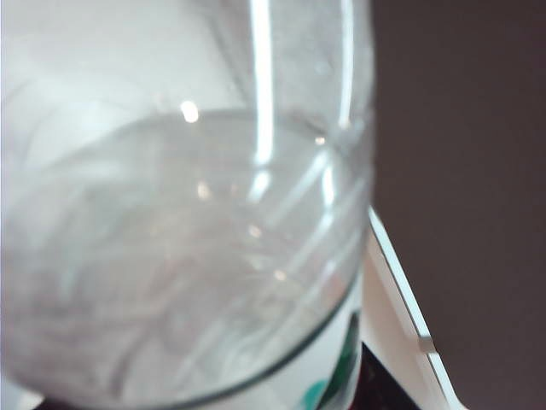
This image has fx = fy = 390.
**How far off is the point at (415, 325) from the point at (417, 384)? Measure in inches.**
3.0

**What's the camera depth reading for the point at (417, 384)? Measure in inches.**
19.7

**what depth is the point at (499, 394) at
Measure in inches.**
18.5

